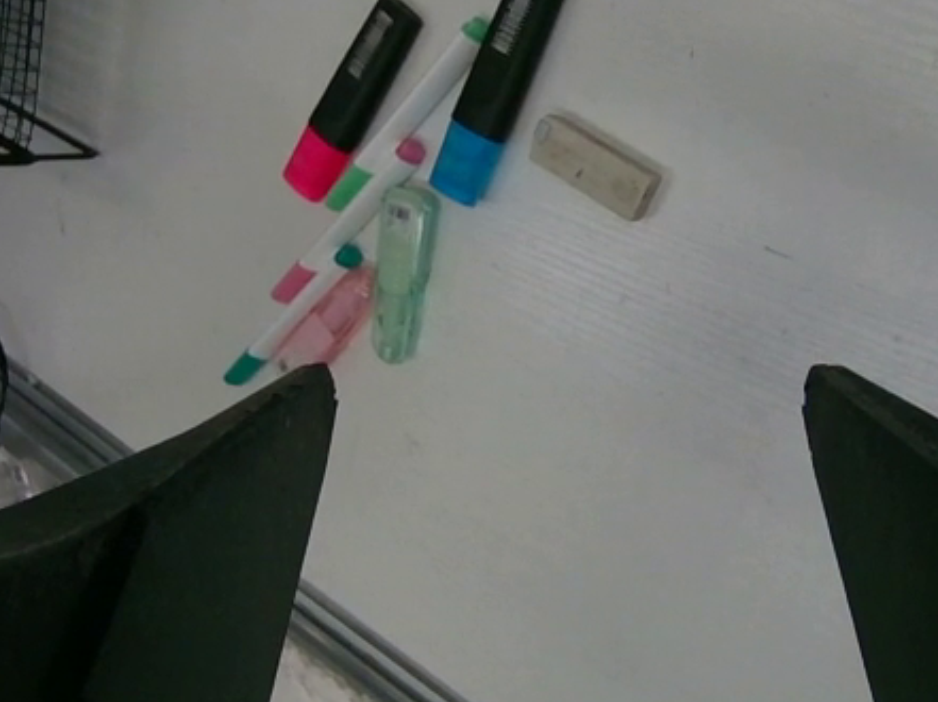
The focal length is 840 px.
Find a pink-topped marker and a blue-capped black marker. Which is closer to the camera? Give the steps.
Pink-topped marker: pixel (407, 158), depth ≈ 38.0 cm
Blue-capped black marker: pixel (526, 15), depth ≈ 33.5 cm
Compare the depths: 33.5 < 38.0
Closer to the camera: blue-capped black marker
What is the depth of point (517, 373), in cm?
37.4
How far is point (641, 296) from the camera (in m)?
0.340
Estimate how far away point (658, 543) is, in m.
0.351
